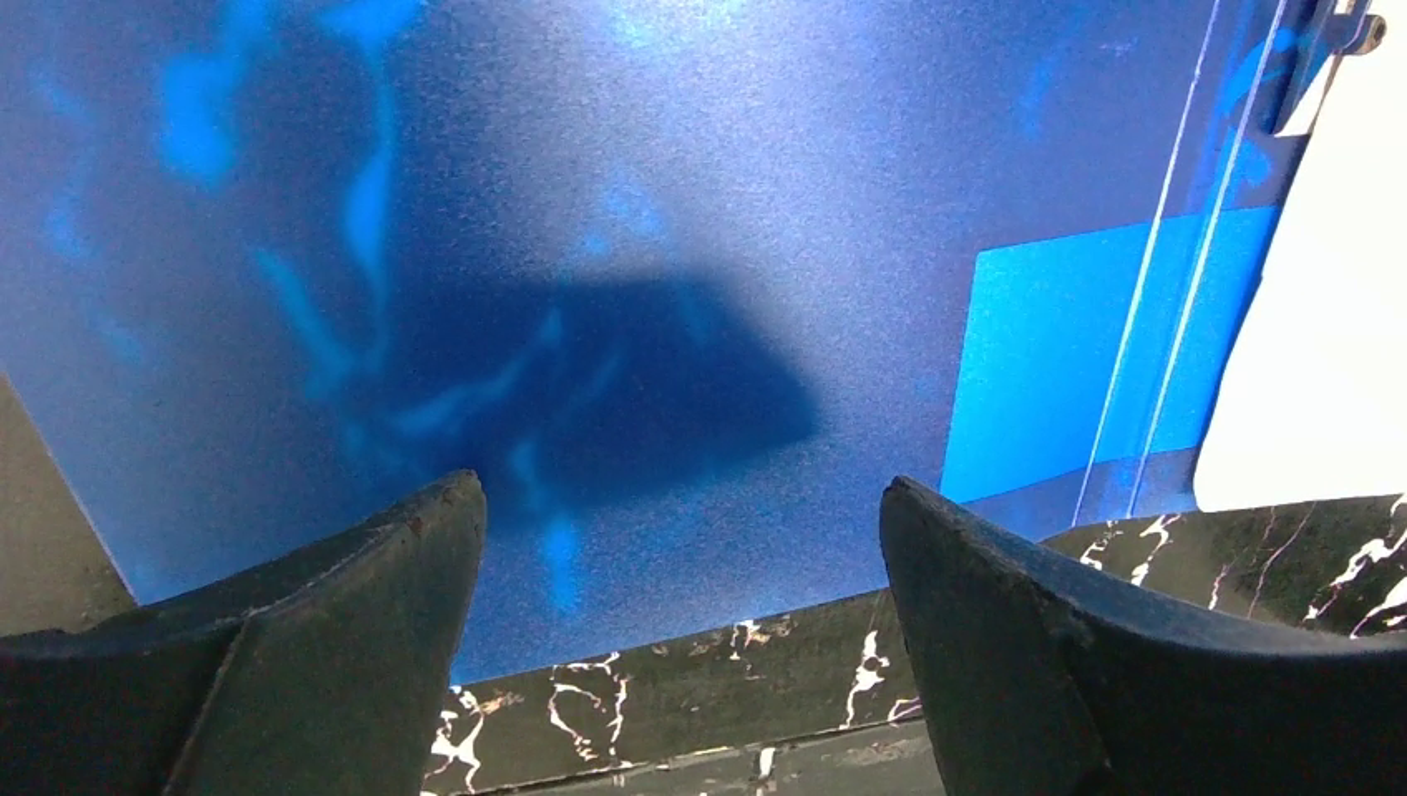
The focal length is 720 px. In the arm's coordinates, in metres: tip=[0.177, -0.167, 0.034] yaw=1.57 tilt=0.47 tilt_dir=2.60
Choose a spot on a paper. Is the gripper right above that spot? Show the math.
Paper: at (1306, 435)
Spot straight below the gripper: (657, 440)
Gap right in the image ≈ 0.206 m
Gap up in the image ≈ -0.025 m
Image right, in the arm's axes = (cos(yaw), sin(yaw)) = (cos(1.57), sin(1.57)) = (0.001, 1.000)
Image up, in the arm's axes = (-sin(yaw), cos(yaw)) = (-1.000, 0.001)
Move = gap right · image right + gap up · image up = 0.206 · (0.001, 1.000) + (-0.025) · (-1.000, 0.001) = (0.025, 0.206) m
New position = tip + move = (0.177, -0.167) + (0.025, 0.206) = (0.202, 0.039) m
Distance to move = √(0.025² + 0.206²) = 0.208 m
Lined up (within 0.02 m)? 0.208 ≥ 0.02, so no
